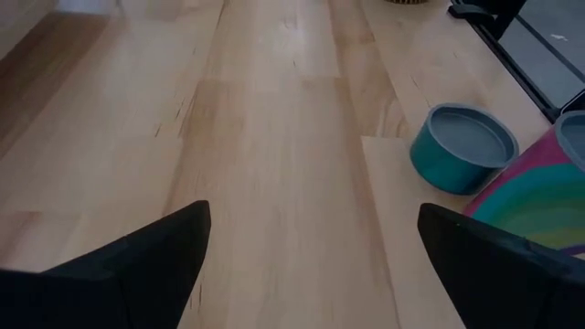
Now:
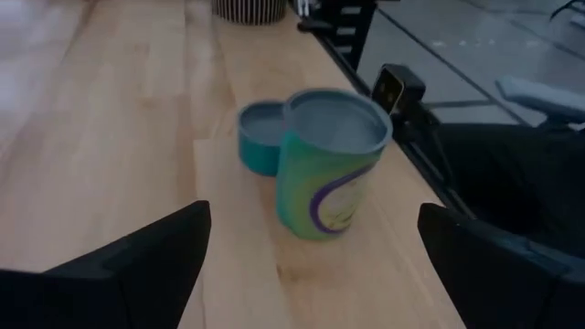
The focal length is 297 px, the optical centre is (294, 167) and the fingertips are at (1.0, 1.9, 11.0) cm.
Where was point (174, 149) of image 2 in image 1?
[341, 144]
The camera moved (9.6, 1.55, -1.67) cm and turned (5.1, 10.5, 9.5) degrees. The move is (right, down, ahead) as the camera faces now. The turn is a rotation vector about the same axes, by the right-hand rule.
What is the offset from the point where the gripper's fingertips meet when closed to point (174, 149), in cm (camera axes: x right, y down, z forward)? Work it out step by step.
In image 1: (341, 144)
Lens distortion: small
Corrected for the turn = (341, 144) rotated by (-5.1, -10.5, -9.5) degrees = (284, 168)
Disparity in x = 284 - 174 = 110 px
Pixels from centre = 284 - 294 = -10 px
Depth = (focal length × move right - pixels from centre × move ahead) / disparity = (297 × 9.6 - (-10) × (-1.67)) / 110 = (2851.2 - 16.7) / 110 = 2834.5 / 110 = 25.8 cm
Right of the camera = (x - centre x) × depth / focal length = (174 - 294) × 25.8 / 297 = -10.4 cm
Down from the camera = (y - centre y) × depth / focal length = (149 - 167) × 25.8 / 297 = -1.6 cm
Offset = (right, down, depth) - fingertips = (-10.4, -1.6, 25.8) - (1.0, 1.9, 11.0) = (-11.4, -3.5, 14.8) cm
If I closed now, would that point be between the fingertips? no
